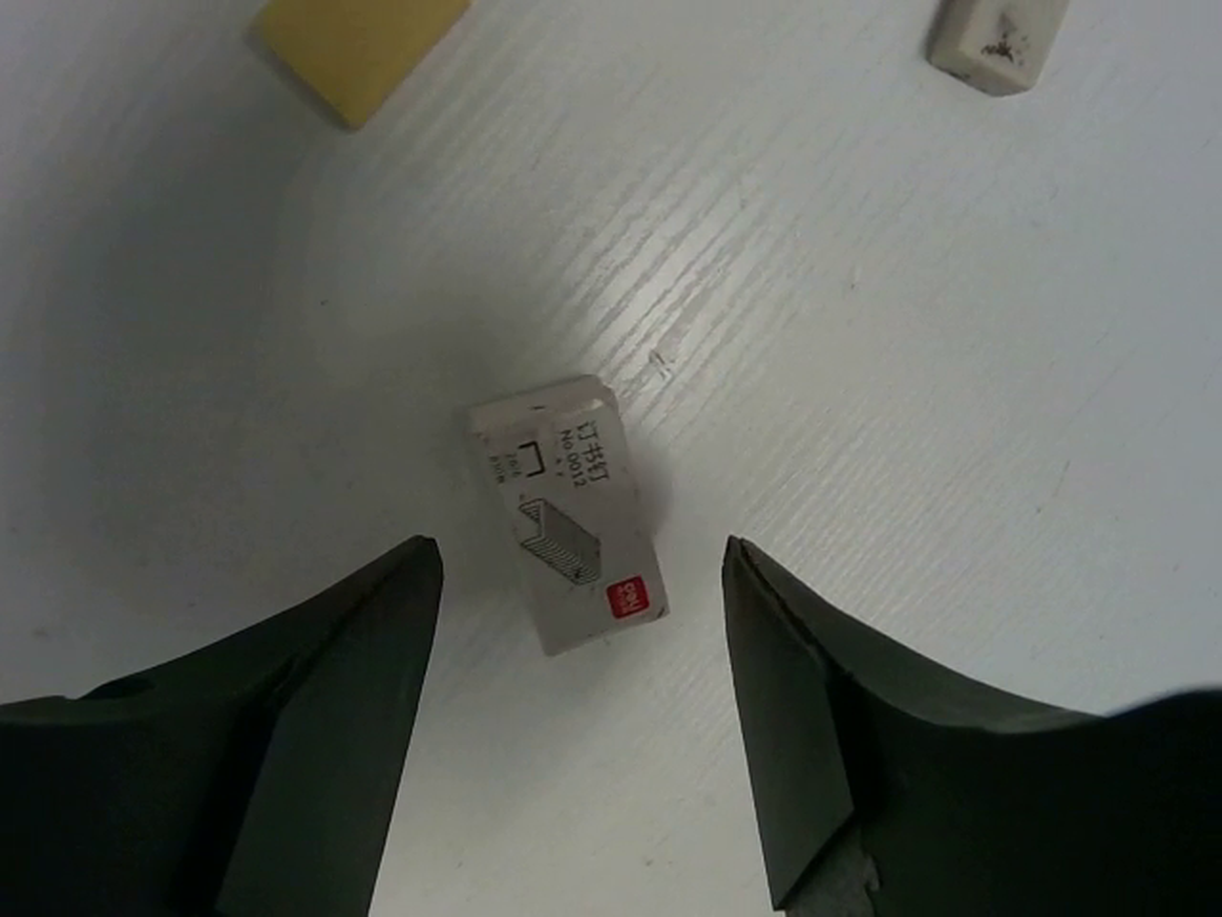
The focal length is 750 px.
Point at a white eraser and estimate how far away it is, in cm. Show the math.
Location: (554, 444)
Edges: (535, 392), (615, 631)
Apparent span = sqrt((615 - 535)**2 + (631 - 392)**2) = 252 px
Physical span ~ 5.6 cm
Distance = focal length * physical span / apparent span = 750 * 5.6 / 252 = 16.7 cm
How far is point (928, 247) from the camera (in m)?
0.17
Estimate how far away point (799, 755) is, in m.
0.09
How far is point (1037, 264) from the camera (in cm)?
17.9
